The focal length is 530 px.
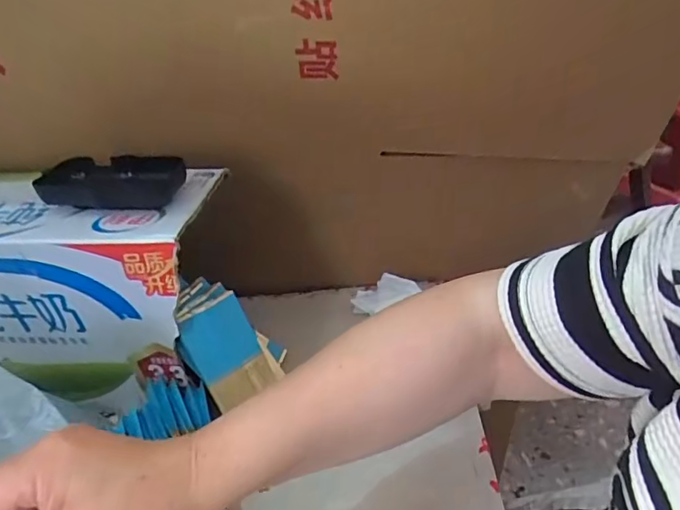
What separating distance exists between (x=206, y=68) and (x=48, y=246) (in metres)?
0.182

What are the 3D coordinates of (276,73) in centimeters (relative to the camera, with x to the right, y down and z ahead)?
(-4.8, -13.9, 41.0)

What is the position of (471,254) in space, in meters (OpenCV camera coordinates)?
(0.145, 0.000, 0.589)

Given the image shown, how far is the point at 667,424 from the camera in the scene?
24.0 centimetres

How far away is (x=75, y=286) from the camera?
1.353 ft

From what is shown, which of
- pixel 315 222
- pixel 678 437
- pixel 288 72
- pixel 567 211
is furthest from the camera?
pixel 315 222

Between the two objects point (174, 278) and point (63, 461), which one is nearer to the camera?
point (63, 461)

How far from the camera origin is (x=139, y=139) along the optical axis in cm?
53.3

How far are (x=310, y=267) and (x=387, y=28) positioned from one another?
32.8 centimetres

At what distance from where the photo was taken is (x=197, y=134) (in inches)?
20.40

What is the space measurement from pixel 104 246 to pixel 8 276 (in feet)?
0.338

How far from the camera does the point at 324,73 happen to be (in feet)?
1.350

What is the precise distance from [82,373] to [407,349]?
0.333m

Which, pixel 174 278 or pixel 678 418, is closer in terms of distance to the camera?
pixel 678 418

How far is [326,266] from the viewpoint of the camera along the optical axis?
621 millimetres

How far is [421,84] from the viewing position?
0.398 meters

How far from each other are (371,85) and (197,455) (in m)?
0.298

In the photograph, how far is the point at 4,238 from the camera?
1.299 feet

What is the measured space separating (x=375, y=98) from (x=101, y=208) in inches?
9.17

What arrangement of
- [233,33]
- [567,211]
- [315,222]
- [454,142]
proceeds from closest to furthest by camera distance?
[233,33] → [454,142] → [567,211] → [315,222]

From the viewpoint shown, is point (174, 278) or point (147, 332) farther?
point (147, 332)

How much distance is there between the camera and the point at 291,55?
396mm

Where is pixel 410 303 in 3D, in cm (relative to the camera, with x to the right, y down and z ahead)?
(4.3, 3.0, 32.9)
